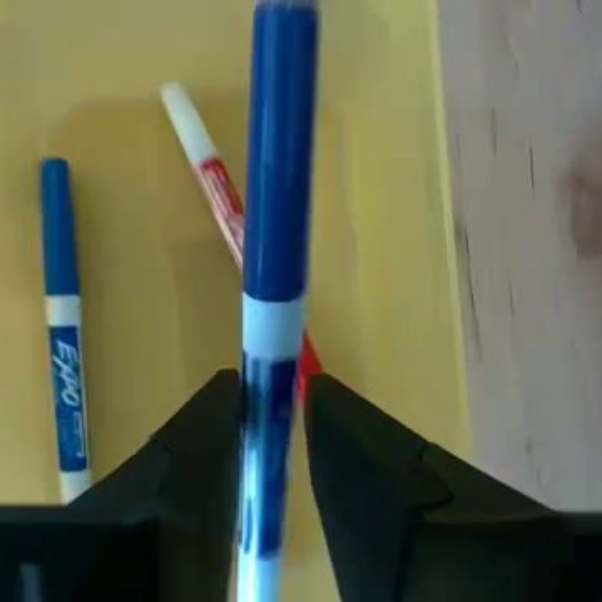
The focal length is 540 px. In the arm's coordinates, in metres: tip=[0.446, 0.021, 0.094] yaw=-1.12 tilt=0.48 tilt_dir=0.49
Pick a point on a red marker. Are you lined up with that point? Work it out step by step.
Red marker: at (216, 184)
Spot straight below the gripper: (283, 401)
Error right in the image ≈ -0.017 m
Error up in the image ≈ 0.068 m
Image right, in the arm's axes = (cos(yaw), sin(yaw)) = (cos(-1.12), sin(-1.12)) = (0.436, -0.900)
Image up, in the arm's axes = (-sin(yaw), cos(yaw)) = (0.900, 0.436)
Move = error right × image right + error up × image up = -0.017 × (0.436, -0.900) + 0.068 × (0.900, 0.436) = (0.054, 0.045) m
Goal = tip + move = (0.446, 0.021) + (0.054, 0.045) = (0.500, 0.066) m
Distance to move = √(0.054² + 0.045²) = 0.070 m
Lined up (within 0.02 m)? 0.070 ≥ 0.02, so no
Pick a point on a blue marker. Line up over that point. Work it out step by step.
Blue marker: at (61, 335)
Spot straight below the gripper: (283, 401)
Error right in the image ≈ -0.069 m
Error up in the image ≈ 0.019 m
Image right, in the arm's axes = (cos(yaw), sin(yaw)) = (cos(-1.12), sin(-1.12)) = (0.436, -0.900)
Image up, in the arm's axes = (-sin(yaw), cos(yaw)) = (0.900, 0.436)
Move = error right × image right + error up × image up = -0.069 × (0.436, -0.900) + 0.019 × (0.900, 0.436) = (-0.013, 0.070) m
Goal = tip + move = (0.446, 0.021) + (-0.013, 0.070) = (0.433, 0.091) m
Distance to move = √((-0.013)² + 0.070²) = 0.071 m
Lined up to begin with (within 0.02 m)? 0.071 ≥ 0.02, so no
